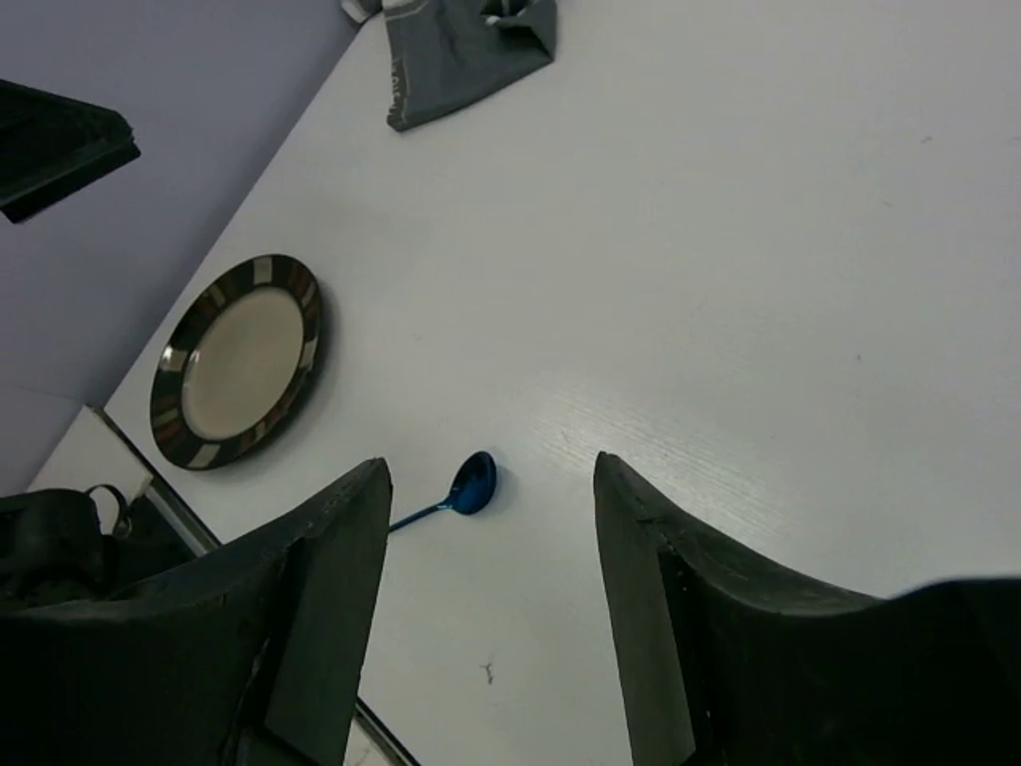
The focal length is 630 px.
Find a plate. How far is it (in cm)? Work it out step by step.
Pixel: (240, 359)
Edges: (173, 464), (304, 267)
Span in the image = √((304 - 173)² + (464 - 267)²) = 237 px
Real span ≈ 22.3 cm
Depth = focal length × real span / span in the image = 630 × 22.3 / 237 = 59.3 cm
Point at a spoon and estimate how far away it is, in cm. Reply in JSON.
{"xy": [473, 487], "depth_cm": 43.5}
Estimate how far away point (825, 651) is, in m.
0.04
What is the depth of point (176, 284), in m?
0.74
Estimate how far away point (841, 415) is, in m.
0.36
